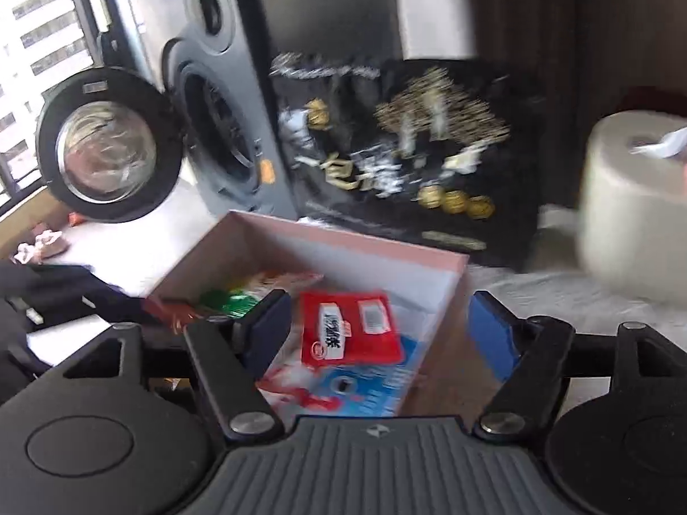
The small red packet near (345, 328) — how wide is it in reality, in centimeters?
Approximately 6.1 centimeters.
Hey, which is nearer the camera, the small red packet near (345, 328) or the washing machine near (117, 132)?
The small red packet.
